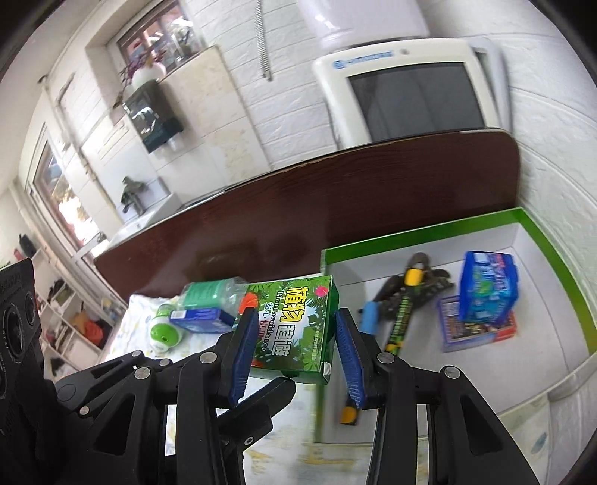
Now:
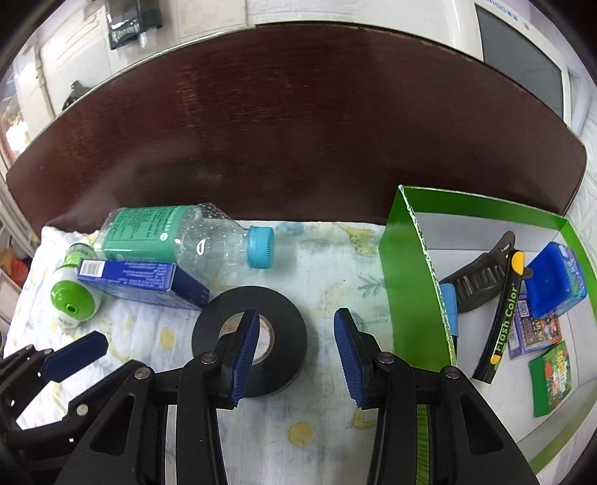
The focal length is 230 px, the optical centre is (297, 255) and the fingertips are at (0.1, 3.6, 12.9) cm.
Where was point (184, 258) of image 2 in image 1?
[224, 305]
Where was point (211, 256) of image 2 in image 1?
[238, 303]
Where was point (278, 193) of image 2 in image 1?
[278, 264]
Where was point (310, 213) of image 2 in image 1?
[296, 272]
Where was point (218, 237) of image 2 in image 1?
[241, 293]
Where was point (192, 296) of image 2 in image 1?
[230, 323]
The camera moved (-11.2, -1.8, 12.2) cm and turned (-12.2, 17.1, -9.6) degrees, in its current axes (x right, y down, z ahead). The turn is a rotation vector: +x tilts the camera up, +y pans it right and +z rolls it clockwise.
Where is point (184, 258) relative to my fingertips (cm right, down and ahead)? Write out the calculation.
In image 1: (224, 305)
Lens distortion: small
Corrected for the turn = (224, 305) rotated by (12.2, -17.1, 9.6) degrees = (136, 238)
Shift in x = 136 − 184 = -48 px
Pixels from centre = 136 − 297 = -161 px
Depth = (focal length × move right − pixels from centre × move ahead) ÷ shift = (230 × (-11.2) − (-161) × 12.2) ÷ (-48) = (-2576 − (-1964.2)) ÷ (-48) = -611.8 ÷ (-48) = 12.7 cm
Right of the camera ≈ -6.8 cm
Down from the camera ≈ 0.2 cm
Offset = (right, down, depth) − fingertips = (-6.8, 0.2, 12.7) − (0.1, 3.6, 12.9) = (-6.9, -3.4, -0.2) cm
Would the fingertips close on that exact spot? no
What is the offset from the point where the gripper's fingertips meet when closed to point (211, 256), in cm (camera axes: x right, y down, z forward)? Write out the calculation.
In image 1: (238, 303)
Lens distortion: small
Corrected for the turn = (238, 303) rotated by (12.2, -17.1, 9.6) degrees = (154, 238)
Shift in x = 154 − 211 = -57 px
Pixels from centre = 154 − 297 = -143 px
Depth = (focal length × move right − pixels from centre × move ahead) ÷ shift = (230 × (-11.2) − (-143) × 12.2) ÷ (-57) = (-2576 − (-1744.6)) ÷ (-57) = -831.4 ÷ (-57) = 14.6 cm
Right of the camera ≈ -5.8 cm
Down from the camera ≈ 0.1 cm
Offset = (right, down, depth) − fingertips = (-5.8, 0.1, 14.6) − (0.1, 3.6, 12.9) = (-5.9, -3.5, 1.7) cm
Would the fingertips close on that exact spot? no
